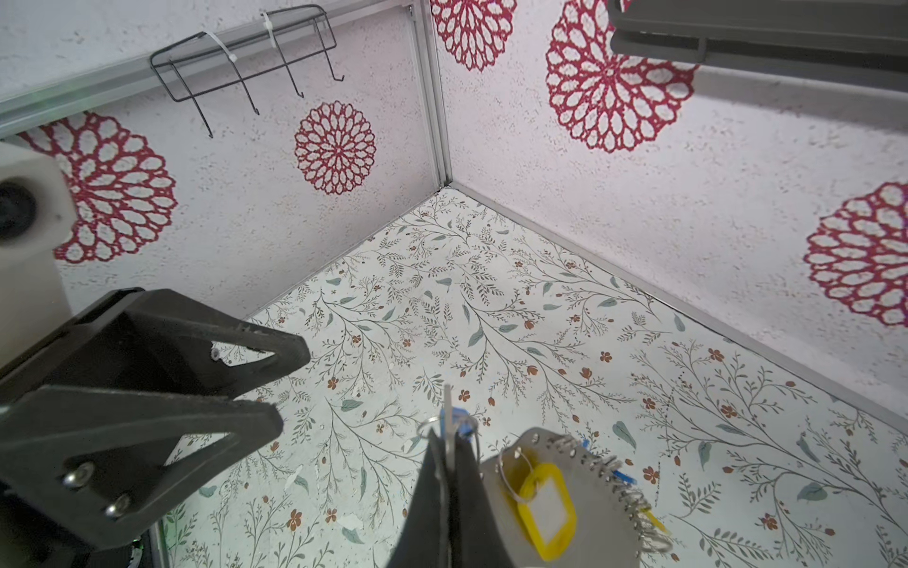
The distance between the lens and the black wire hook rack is 43 centimetres.
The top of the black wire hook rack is 37 centimetres above the table.
